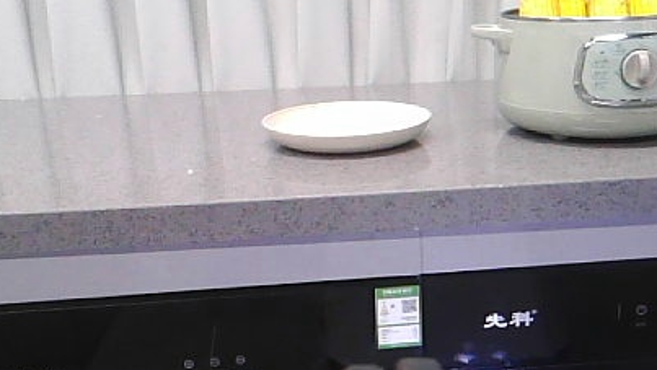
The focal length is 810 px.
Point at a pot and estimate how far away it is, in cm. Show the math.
Position in the image: (592, 77)
Edges: (604, 18), (609, 137)
Size in pixels = sqrt((609 - 604)^2 + (137 - 18)^2) = 119 px
Actual size: about 12.4 cm
Depth = focal length * actual size / size in pixels = 810 * 12.4 / 119 = 84.4 cm
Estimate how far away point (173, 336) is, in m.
0.779
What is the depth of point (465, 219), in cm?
76.4
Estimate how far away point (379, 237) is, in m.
0.766
